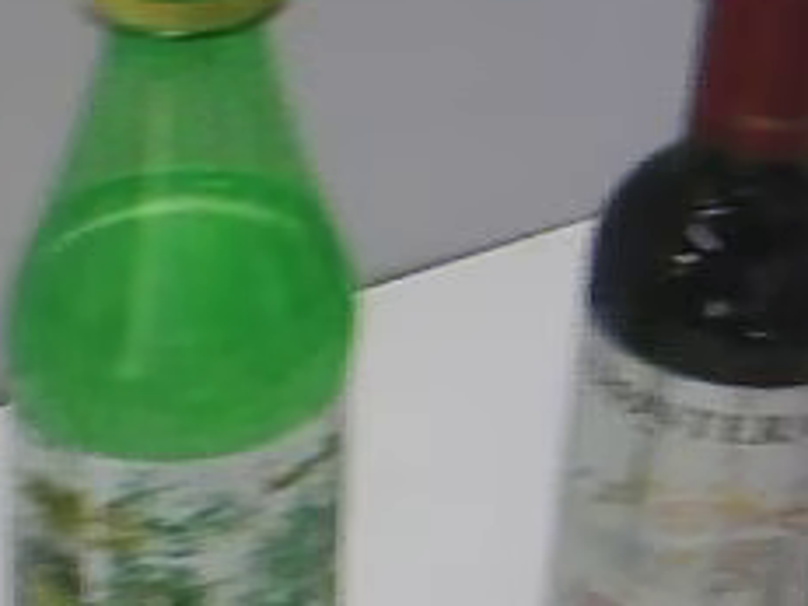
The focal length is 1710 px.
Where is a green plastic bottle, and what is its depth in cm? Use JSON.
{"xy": [183, 285], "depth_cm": 25.9}
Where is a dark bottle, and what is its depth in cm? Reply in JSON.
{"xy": [732, 257], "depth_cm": 31.4}
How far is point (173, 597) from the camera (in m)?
0.274
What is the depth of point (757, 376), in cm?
31.5
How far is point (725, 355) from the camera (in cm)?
31.4
